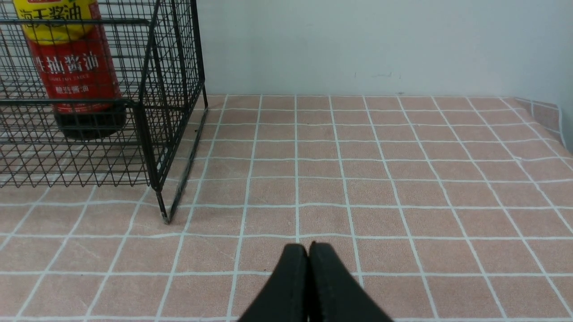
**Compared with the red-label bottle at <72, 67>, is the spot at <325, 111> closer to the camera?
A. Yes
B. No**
B

